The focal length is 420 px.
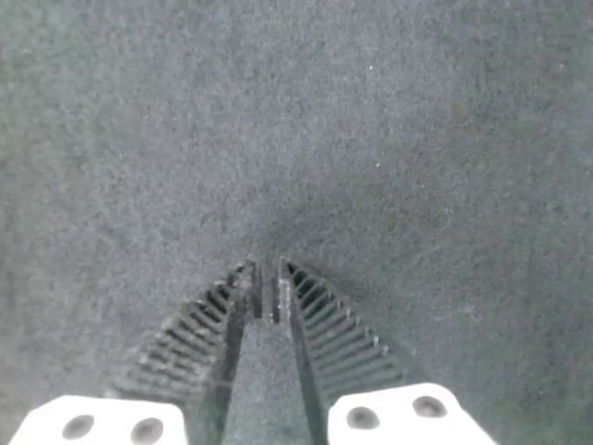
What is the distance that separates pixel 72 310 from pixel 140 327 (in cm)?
2.1

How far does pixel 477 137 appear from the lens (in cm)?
12.7

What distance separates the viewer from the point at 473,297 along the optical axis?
0.133m

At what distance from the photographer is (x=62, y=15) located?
0.391 feet

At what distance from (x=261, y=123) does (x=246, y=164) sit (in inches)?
0.51

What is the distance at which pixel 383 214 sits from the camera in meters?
0.131

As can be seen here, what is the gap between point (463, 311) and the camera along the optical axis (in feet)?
0.438

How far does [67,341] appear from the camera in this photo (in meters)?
0.131

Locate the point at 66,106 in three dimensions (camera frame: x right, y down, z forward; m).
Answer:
(-0.065, -0.032, 0.122)

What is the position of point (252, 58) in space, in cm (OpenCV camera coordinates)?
(-1.1, -4.6, 12.3)

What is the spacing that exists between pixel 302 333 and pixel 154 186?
0.062 meters

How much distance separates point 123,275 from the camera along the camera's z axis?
12.8cm

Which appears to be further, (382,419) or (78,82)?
(78,82)

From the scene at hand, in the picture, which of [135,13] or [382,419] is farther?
[135,13]

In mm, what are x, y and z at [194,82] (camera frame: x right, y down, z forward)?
(-28, -39, 123)

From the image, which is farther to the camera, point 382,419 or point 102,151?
point 102,151

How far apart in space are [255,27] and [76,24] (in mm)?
51

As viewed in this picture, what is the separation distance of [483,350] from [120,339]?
0.114m

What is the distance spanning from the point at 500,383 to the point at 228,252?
97mm

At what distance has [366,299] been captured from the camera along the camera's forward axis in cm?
13.3

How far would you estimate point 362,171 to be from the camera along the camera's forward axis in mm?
128
